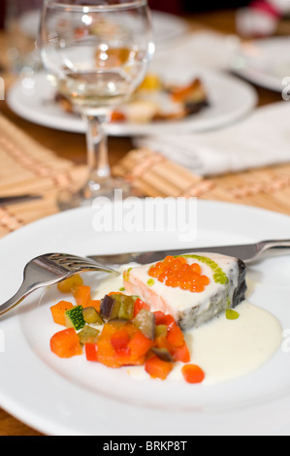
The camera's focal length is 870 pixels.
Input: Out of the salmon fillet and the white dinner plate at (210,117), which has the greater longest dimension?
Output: the white dinner plate
